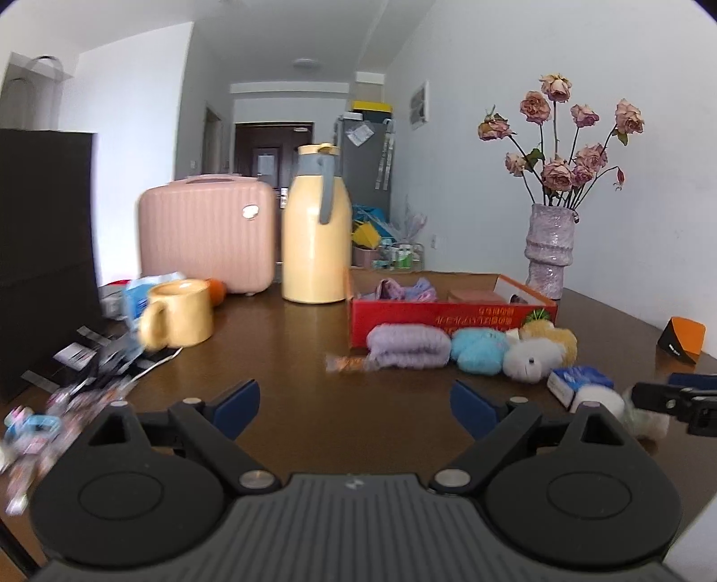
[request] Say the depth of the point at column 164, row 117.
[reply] 216.6 centimetres
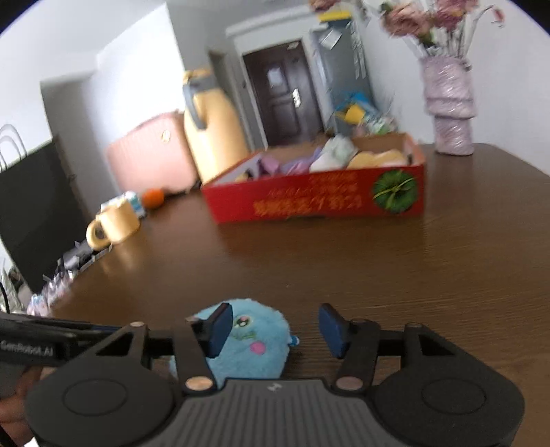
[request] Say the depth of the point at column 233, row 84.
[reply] 353.8 centimetres
